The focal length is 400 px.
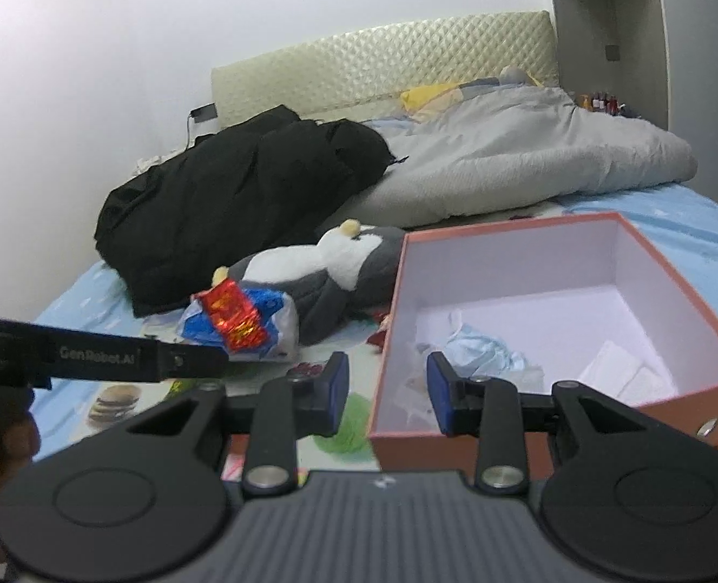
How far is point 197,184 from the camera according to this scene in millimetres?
759

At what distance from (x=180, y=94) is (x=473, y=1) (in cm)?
169.4

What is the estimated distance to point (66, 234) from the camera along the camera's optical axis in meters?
1.379

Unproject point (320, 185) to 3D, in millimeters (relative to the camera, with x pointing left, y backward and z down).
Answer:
(70, -688, -186)

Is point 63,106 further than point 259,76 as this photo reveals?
No

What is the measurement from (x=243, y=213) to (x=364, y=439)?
1.590ft

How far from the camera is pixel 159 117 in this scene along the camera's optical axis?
204.4 cm

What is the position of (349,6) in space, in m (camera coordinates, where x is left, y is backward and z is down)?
(0.072, -1.656, -1.430)

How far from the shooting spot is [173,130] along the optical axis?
208.2cm

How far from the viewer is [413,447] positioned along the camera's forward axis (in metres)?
0.254

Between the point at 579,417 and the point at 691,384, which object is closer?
the point at 579,417

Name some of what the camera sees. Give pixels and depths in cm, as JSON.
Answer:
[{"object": "grey-and-white penguin plush", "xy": [326, 266], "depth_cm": 57.2}, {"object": "red foil label", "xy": [239, 320], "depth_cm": 48.6}, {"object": "light blue cloth", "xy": [480, 350], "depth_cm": 43.7}, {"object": "black coat", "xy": [239, 185], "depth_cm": 74.9}, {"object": "grey quilt", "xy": [532, 158], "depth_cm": 72.3}]

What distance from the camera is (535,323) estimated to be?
0.493 m

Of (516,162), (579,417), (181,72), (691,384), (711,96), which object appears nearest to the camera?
(579,417)

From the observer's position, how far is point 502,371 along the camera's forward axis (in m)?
0.406

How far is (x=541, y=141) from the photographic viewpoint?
95.8 cm

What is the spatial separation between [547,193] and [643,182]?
27.8 centimetres

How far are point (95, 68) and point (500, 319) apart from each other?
83.46 inches
